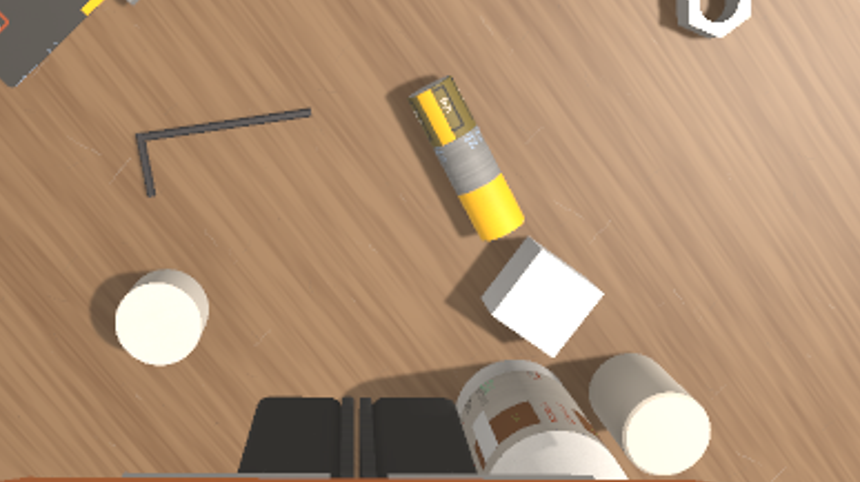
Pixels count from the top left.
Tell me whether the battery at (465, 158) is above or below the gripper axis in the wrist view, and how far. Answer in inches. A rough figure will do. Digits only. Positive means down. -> -1
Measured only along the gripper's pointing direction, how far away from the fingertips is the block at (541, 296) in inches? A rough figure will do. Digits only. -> 9
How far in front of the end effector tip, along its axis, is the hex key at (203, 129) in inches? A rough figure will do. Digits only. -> 10
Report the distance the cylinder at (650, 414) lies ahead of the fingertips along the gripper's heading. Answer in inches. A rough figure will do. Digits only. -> 8
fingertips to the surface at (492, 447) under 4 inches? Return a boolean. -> false
